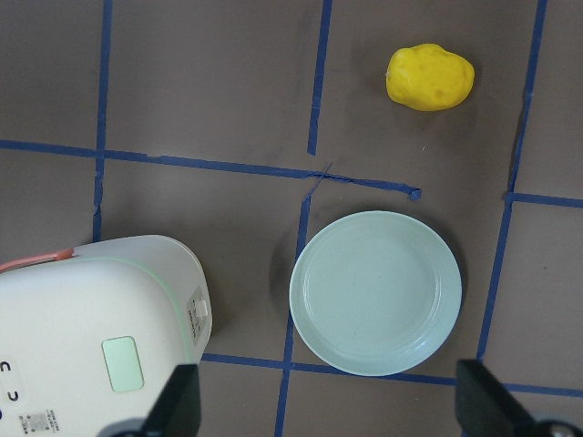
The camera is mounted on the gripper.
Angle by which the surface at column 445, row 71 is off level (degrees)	7
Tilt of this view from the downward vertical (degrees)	9
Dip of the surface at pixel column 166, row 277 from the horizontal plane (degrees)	88
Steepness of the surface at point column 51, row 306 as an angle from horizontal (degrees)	6
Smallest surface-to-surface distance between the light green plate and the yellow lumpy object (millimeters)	114
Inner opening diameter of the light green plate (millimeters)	185
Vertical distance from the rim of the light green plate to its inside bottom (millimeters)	14
